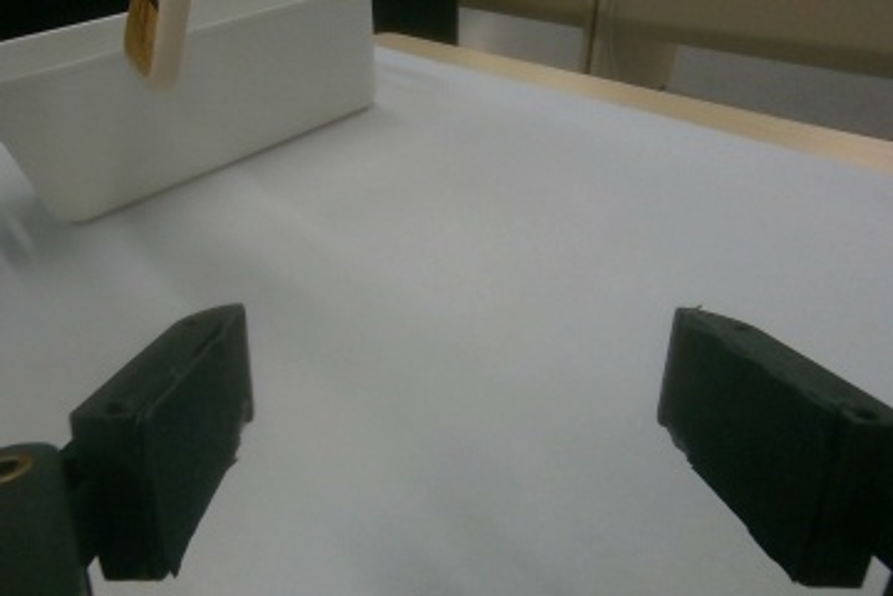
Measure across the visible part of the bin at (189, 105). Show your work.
Actual size ≈ 25.9 cm
Edge pixels: (4, 142), (371, 34)
Size in the image = sqrt((371 - 4)^2 + (142 - 34)^2) = 383 px
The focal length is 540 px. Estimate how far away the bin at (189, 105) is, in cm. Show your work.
Depth = focal length * actual size / size in the image = 540 * 25.9 / 383 = 36.5 cm
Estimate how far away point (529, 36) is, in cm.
221.4
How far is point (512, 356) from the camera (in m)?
0.240
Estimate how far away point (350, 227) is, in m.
0.328
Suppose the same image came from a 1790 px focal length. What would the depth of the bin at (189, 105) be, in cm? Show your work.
Depth = focal length * actual size / size in the image = 1790 * 25.9 / 383 = 121.0 cm
